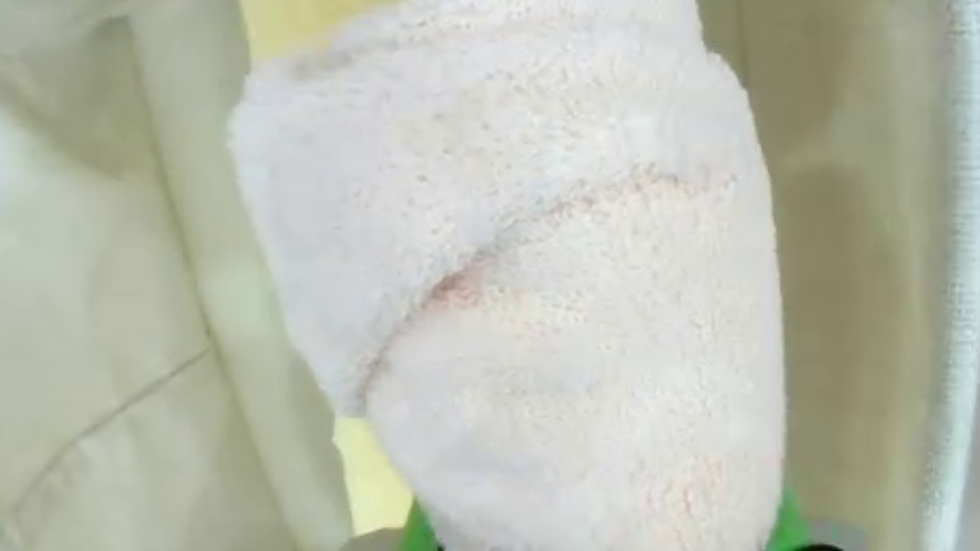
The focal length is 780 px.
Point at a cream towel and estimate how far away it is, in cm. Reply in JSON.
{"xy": [509, 187], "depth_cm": 9.8}
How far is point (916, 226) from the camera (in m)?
0.130
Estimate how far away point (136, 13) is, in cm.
21.0
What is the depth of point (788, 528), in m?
0.119
